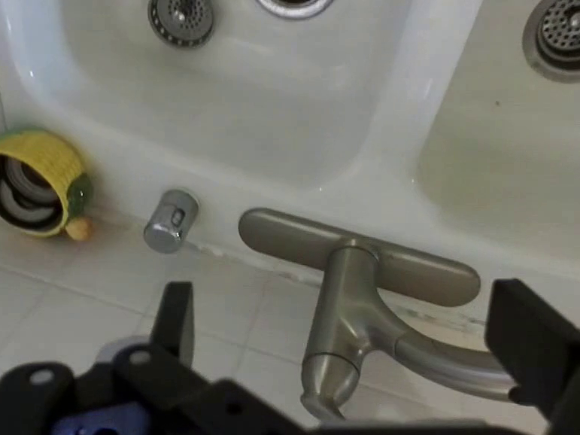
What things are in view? A double sink with drain strainers, a faucet, a small metal cylinder, a yellow container, a tiled counter and parts of a black gripper.
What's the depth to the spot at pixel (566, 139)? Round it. Maybe 0.50m.
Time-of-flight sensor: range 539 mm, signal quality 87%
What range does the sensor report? The sensor reports a range of 539 mm.
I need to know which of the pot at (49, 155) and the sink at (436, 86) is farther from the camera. My answer is the pot.
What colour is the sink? White
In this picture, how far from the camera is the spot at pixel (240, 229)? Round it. Approximately 0.59m.
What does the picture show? A white double-basin sink with a metal faucet is seen from above, with a yellow container on the tiled counter and black gripper parts at the bottom edge.
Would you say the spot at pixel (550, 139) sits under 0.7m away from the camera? Yes
